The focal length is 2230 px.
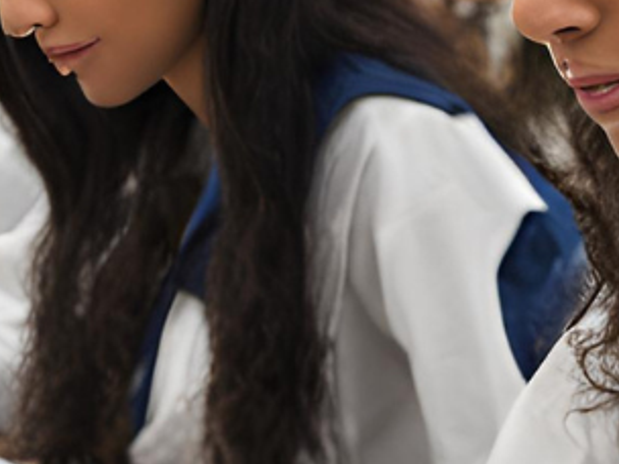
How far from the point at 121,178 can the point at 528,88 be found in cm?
39

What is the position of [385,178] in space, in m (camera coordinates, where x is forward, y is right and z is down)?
(1.80, 0.06, -0.04)

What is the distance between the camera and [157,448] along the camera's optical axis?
1.90 meters

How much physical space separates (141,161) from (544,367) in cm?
72

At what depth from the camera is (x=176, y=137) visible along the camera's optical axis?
6.28 feet

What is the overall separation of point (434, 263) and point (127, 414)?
0.31 m

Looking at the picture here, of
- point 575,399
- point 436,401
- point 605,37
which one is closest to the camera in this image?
point 605,37

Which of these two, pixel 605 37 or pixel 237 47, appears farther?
pixel 237 47

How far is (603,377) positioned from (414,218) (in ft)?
1.91

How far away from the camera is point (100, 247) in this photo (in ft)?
6.31

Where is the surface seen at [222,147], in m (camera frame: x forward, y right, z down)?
(1.78, -0.07, -0.07)

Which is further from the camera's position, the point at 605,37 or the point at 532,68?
the point at 532,68

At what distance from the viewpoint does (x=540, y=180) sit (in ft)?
6.13

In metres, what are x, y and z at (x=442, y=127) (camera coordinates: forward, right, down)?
(1.81, 0.11, -0.08)

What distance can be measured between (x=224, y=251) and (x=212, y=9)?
0.19 meters

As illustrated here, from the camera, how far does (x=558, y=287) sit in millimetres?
1784

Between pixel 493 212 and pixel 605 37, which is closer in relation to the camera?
pixel 605 37

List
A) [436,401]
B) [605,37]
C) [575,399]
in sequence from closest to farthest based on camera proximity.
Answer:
[605,37] → [575,399] → [436,401]

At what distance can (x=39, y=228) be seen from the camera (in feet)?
6.88

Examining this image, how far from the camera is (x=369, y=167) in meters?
1.82

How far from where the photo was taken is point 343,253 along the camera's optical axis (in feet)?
5.99

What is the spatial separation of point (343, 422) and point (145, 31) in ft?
1.19

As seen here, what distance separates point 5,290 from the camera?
7.26 feet
